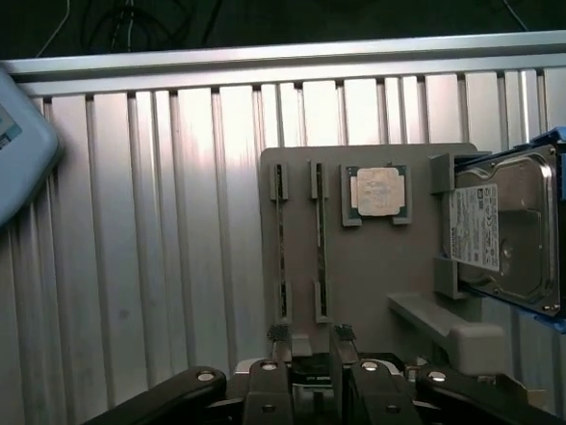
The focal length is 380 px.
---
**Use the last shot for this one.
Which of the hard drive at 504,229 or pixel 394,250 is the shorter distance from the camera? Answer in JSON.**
{"answer": "hard drive at 504,229"}

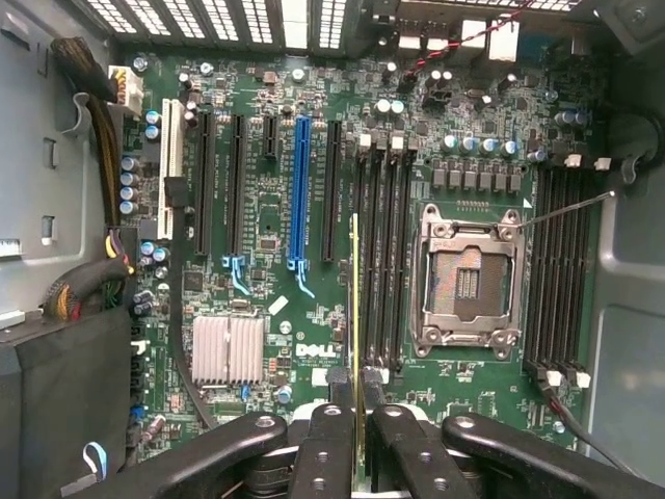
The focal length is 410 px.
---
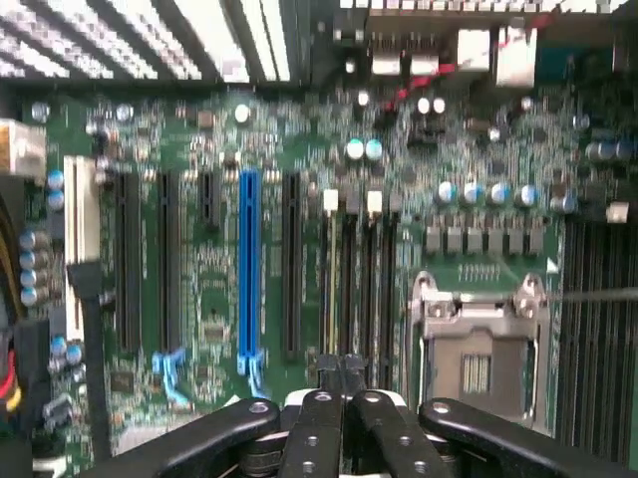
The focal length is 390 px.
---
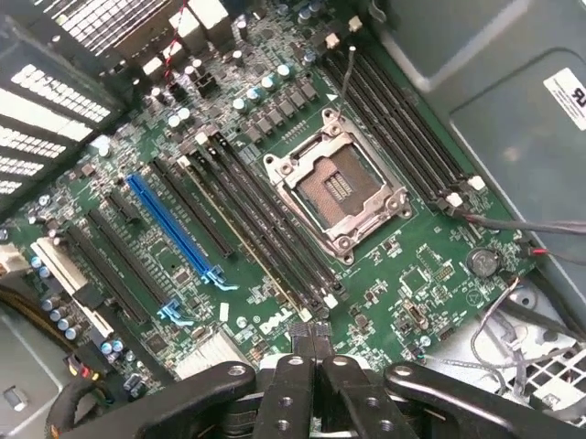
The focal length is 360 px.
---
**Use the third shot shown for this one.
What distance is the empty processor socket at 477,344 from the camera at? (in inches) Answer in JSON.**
{"answer_in": 7.8}

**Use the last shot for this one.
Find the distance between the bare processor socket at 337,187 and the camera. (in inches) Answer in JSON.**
{"answer_in": 10.7}

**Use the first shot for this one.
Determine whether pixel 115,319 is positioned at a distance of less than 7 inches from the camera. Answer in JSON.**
{"answer": false}

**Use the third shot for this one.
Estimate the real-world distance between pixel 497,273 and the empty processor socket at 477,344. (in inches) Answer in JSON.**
{"answer_in": 1.5}

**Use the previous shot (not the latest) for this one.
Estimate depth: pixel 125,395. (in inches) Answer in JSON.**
{"answer_in": 8.0}

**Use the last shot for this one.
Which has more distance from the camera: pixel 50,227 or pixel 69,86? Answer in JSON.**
{"answer": "pixel 50,227"}

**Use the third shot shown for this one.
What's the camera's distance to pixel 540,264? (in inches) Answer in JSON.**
{"answer_in": 7.9}

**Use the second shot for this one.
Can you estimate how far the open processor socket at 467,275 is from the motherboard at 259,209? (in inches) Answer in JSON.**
{"answer_in": 5.7}

